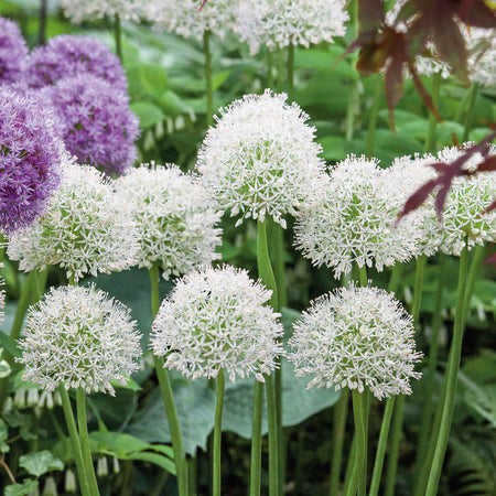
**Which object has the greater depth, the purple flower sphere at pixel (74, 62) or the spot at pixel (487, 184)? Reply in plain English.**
It would be the purple flower sphere at pixel (74, 62).

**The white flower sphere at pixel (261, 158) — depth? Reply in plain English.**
0.750 meters, roughly.

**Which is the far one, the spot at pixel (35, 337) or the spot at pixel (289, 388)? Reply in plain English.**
Looks like the spot at pixel (289, 388).

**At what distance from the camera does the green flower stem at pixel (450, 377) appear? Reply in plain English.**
Close to 0.770 meters.

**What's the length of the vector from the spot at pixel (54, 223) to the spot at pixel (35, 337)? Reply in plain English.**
Estimated: 0.076 meters.

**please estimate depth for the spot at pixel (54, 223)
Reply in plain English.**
0.769 meters or so.

